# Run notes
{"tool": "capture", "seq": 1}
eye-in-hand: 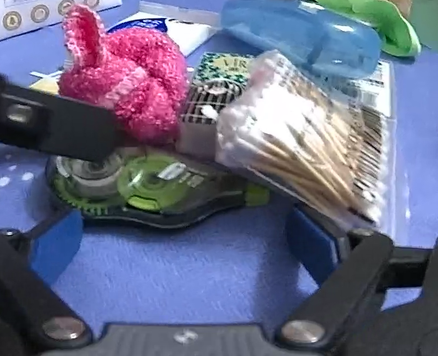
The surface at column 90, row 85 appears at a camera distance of 6.7 inches.
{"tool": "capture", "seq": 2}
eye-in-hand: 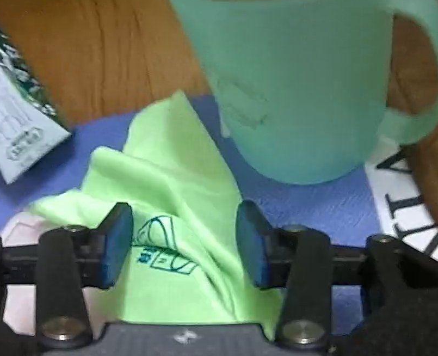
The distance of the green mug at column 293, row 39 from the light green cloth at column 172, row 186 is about 2.6 inches.
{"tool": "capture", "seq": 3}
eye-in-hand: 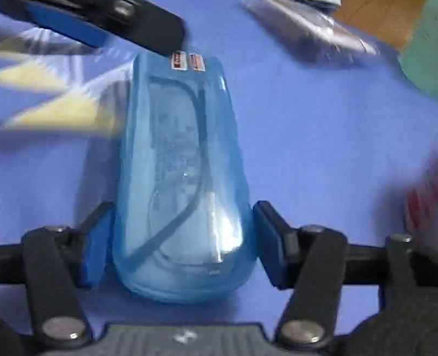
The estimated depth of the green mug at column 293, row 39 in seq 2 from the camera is 4.4 inches.
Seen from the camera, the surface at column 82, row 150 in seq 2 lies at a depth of 8.7 inches.
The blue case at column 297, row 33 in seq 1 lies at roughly 9.6 inches from the camera.
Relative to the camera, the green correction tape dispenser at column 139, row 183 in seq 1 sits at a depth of 6.5 inches.
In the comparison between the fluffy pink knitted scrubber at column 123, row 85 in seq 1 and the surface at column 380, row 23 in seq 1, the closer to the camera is the fluffy pink knitted scrubber at column 123, row 85 in seq 1.
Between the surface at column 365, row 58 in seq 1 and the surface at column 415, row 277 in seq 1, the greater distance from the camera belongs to the surface at column 365, row 58 in seq 1.
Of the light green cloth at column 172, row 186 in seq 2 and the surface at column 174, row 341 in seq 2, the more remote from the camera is the light green cloth at column 172, row 186 in seq 2.
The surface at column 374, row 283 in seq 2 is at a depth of 3.1 inches.
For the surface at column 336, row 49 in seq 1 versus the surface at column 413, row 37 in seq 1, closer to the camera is the surface at column 336, row 49 in seq 1.
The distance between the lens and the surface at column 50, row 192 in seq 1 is 6.9 inches.
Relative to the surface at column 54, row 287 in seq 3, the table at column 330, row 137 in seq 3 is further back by 5.8 inches.
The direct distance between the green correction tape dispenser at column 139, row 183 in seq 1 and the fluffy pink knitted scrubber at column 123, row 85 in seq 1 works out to 1.7 inches.
